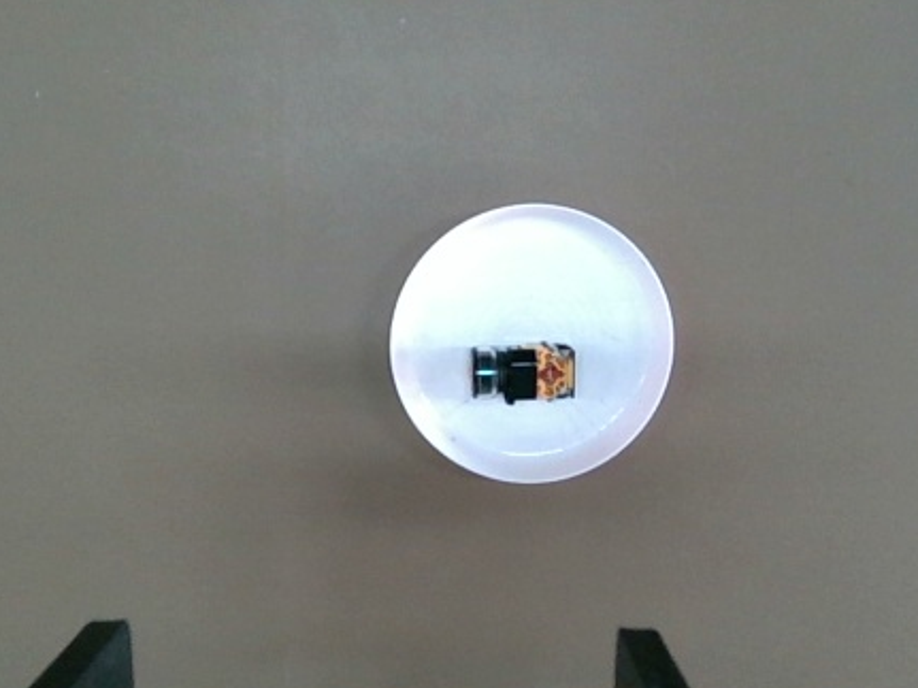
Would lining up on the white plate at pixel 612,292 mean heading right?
yes
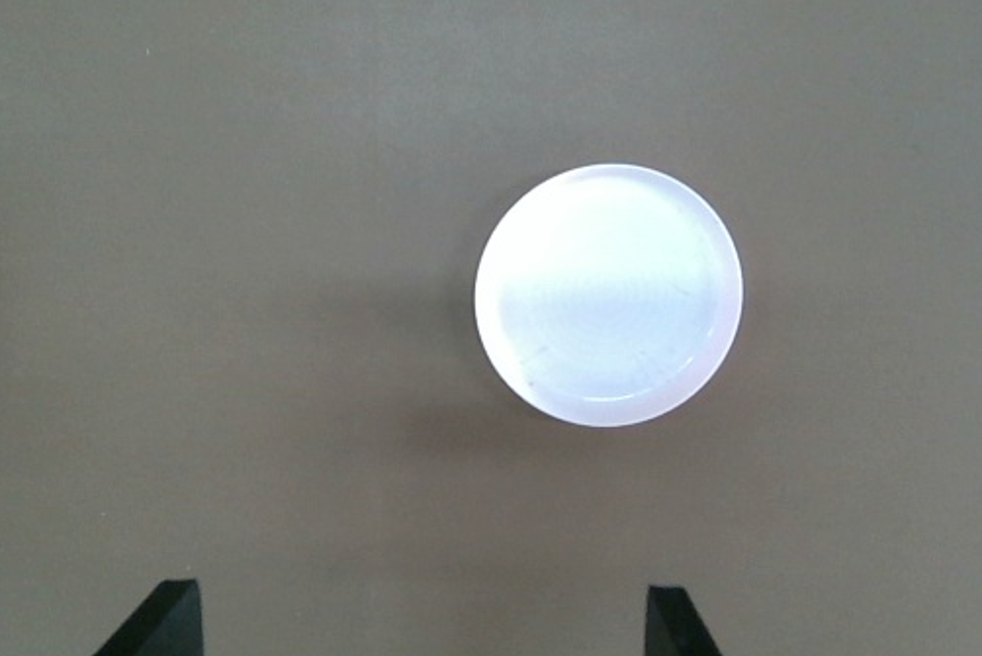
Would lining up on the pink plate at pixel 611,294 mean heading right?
yes
